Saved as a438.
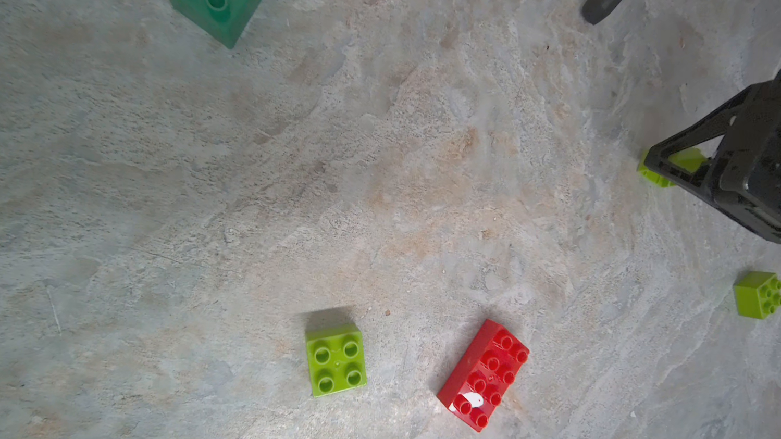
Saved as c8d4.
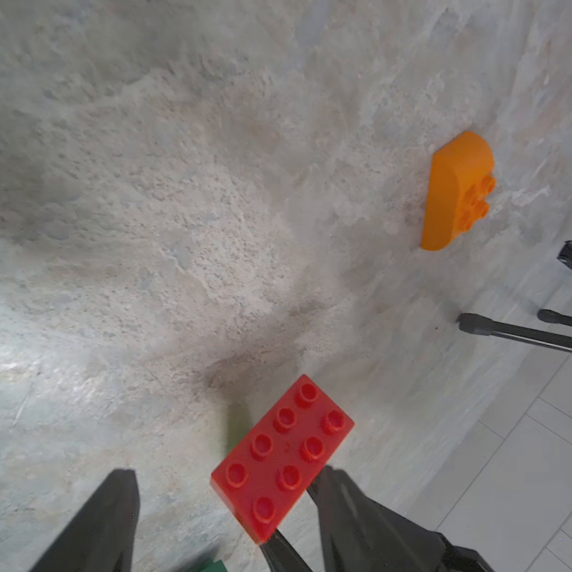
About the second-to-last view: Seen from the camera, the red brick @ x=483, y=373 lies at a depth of 9.1 inches.
